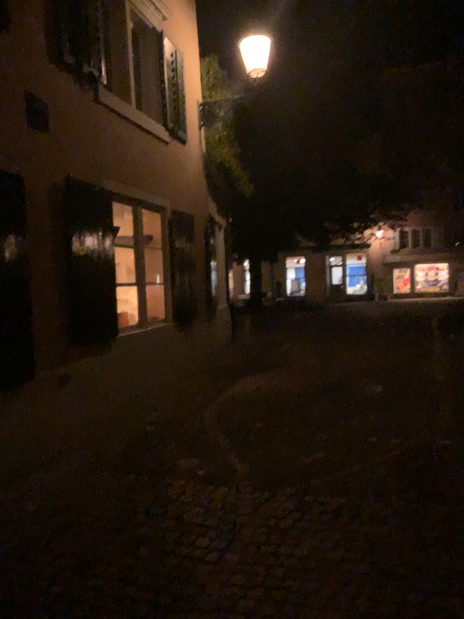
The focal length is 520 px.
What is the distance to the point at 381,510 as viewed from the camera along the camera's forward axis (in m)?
3.03

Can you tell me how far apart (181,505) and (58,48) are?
153 inches

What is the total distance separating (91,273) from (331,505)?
9.72 ft

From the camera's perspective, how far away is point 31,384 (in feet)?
13.1

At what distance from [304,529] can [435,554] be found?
0.69m

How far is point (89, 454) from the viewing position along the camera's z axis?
162 inches

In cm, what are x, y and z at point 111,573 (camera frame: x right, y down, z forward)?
(-60, 135, 258)

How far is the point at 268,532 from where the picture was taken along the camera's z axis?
2.90m

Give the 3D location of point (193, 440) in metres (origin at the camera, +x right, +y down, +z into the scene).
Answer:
(-0.32, 1.18, 4.45)

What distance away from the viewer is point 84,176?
4.85 meters

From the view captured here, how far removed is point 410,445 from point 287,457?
3.24 ft

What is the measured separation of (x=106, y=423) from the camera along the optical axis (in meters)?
4.73

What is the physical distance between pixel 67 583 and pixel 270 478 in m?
1.53

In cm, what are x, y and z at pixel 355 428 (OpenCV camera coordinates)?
(110, 111, 458)

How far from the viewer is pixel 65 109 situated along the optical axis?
15.0 ft

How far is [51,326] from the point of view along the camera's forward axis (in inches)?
165

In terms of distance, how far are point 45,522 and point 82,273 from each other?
2261mm

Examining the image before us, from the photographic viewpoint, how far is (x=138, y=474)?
3.74 meters
